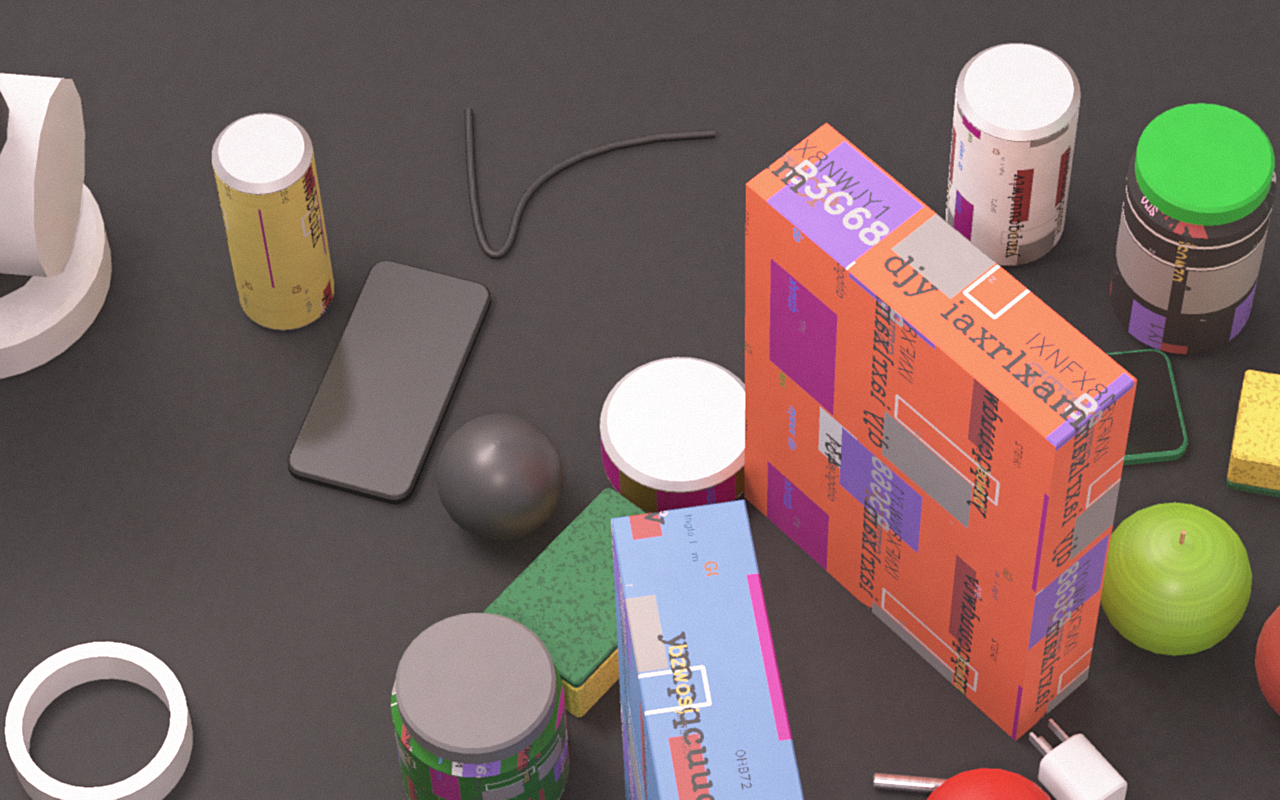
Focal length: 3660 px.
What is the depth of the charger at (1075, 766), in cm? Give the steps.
Real span: about 3.2 cm
Endpoints: (1049, 791), (1095, 749)
Apparent span = sqrt((1095 - 1049)^2 + (791 - 749)^2) = 62 px
Depth = focal length * real span / apparent span = 3660 * 3.2 / 62 = 188.9 cm
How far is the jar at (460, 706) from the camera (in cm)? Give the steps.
Real span: about 8.5 cm
Endpoints: (391, 706), (564, 706)
Apparent span = 564 - 391 = 173 px
Depth = focal length * real span / apparent span = 3660 * 8.5 / 173 = 179.8 cm
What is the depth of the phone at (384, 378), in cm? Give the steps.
Real span: about 7.2 cm
Endpoints: (331, 357), (448, 405)
Apparent span = sqrt((448 - 331)^2 + (405 - 357)^2) = 126 px
Depth = focal length * real span / apparent span = 3660 * 7.2 / 126 = 209.1 cm
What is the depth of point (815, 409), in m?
1.815
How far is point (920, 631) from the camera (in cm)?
188.0
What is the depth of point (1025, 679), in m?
1.818
